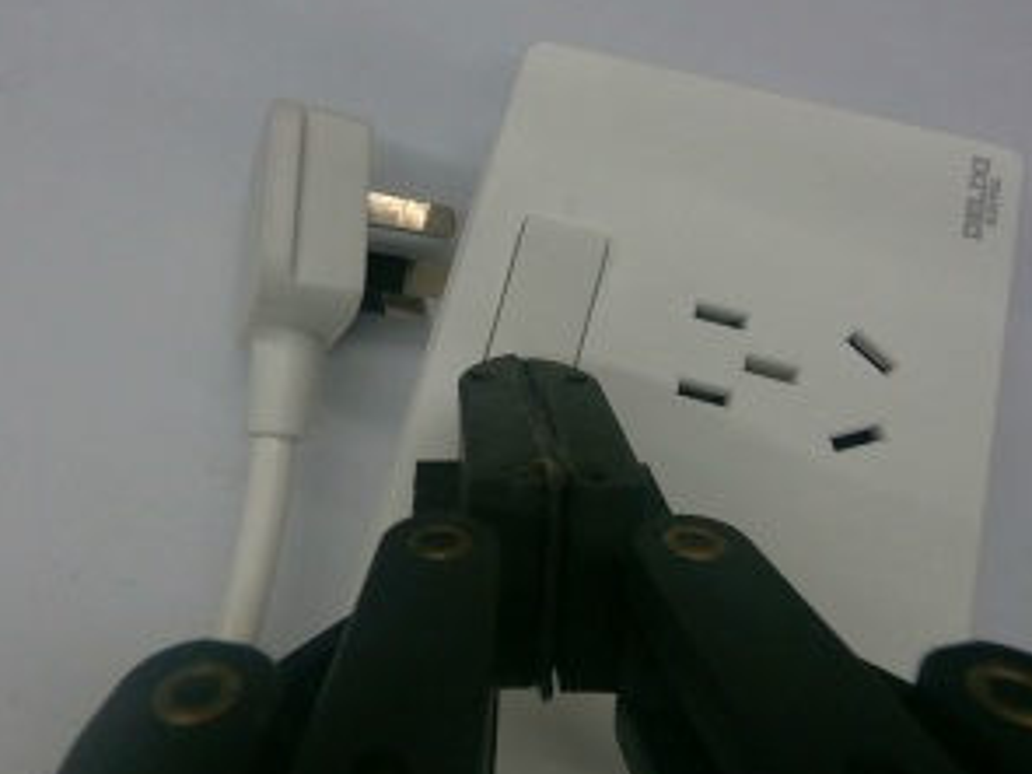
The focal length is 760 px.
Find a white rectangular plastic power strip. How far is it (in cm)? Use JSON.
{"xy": [739, 246], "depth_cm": 11.9}
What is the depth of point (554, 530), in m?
0.076
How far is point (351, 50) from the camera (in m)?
0.158
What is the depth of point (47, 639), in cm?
13.1
